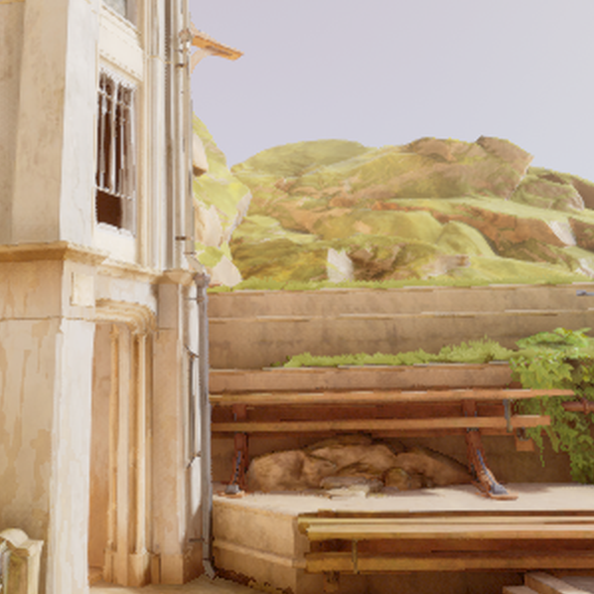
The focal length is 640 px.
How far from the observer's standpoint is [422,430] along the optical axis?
39.9 feet

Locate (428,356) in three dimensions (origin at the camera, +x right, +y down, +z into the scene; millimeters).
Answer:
(2414, 1022, 13083)

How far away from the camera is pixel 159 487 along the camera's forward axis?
997 centimetres

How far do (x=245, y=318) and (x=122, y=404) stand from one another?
145 inches

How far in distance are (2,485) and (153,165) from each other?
17.7 feet

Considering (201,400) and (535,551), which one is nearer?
(535,551)

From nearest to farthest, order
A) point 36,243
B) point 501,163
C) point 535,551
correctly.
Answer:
1. point 36,243
2. point 535,551
3. point 501,163

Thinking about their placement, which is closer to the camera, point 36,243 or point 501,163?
point 36,243

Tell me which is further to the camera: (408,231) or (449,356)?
(408,231)

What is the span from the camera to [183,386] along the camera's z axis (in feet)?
33.5

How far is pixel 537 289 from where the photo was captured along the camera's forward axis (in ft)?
46.2

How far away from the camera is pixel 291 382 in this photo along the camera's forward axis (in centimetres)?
1237

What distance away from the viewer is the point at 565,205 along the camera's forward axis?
25.1 m

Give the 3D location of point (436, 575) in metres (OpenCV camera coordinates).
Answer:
(1.70, 3.50, 9.35)

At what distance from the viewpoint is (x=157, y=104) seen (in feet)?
34.6

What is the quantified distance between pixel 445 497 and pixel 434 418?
1513 millimetres

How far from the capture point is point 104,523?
10.4m

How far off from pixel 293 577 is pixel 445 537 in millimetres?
2141

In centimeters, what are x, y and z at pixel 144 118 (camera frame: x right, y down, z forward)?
(-265, -309, 1037)

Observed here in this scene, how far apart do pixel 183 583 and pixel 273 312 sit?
5.24 m

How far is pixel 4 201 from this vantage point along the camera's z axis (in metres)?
8.17

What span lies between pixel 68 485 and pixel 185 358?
118 inches

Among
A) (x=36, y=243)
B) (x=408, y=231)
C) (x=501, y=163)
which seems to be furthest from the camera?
(x=501, y=163)
